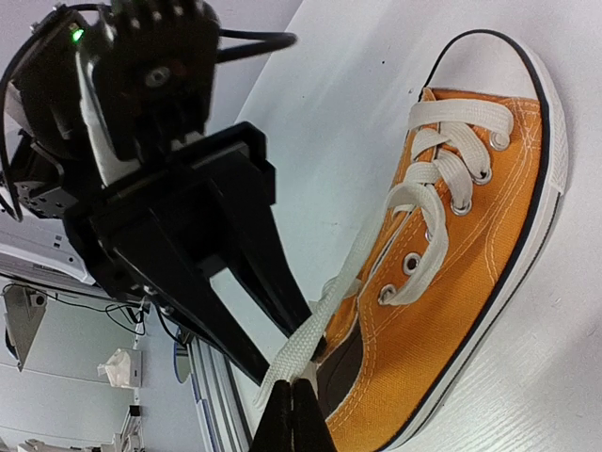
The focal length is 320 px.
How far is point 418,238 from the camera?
0.13m

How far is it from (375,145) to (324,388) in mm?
175

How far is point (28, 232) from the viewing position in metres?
0.31

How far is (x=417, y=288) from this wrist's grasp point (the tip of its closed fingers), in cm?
6.2

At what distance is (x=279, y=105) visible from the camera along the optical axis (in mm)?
397

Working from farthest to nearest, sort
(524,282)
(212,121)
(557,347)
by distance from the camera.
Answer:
(212,121) → (524,282) → (557,347)

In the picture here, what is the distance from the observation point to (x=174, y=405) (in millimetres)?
455

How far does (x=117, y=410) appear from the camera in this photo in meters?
1.61

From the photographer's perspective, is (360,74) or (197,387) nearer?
(360,74)

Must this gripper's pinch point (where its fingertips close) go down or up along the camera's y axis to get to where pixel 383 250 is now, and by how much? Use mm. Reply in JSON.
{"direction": "up", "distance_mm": 41}

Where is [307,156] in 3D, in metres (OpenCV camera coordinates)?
(0.013, -0.069, 0.315)

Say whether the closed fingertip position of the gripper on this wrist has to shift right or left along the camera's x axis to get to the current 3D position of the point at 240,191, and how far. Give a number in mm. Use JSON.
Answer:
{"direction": "left", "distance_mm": 24}

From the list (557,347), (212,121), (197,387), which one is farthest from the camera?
(212,121)

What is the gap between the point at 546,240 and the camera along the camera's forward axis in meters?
0.12

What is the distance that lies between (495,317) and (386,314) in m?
0.06

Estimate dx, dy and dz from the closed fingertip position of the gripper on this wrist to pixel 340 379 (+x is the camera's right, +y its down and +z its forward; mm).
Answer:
(20, 20, 46)

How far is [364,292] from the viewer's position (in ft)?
0.43

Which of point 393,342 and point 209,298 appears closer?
point 209,298

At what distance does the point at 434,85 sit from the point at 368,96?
11.7 centimetres

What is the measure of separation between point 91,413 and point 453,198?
2348mm

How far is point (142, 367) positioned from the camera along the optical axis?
691 mm

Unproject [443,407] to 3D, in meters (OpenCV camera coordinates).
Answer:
(0.080, 0.097, 0.143)

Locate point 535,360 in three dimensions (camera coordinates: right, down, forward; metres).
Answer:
(0.111, 0.061, 0.112)

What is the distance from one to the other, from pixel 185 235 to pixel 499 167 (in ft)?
0.46

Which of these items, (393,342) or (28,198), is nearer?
(393,342)

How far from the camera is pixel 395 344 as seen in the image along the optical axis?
0.429 feet

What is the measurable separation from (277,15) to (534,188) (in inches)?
19.43
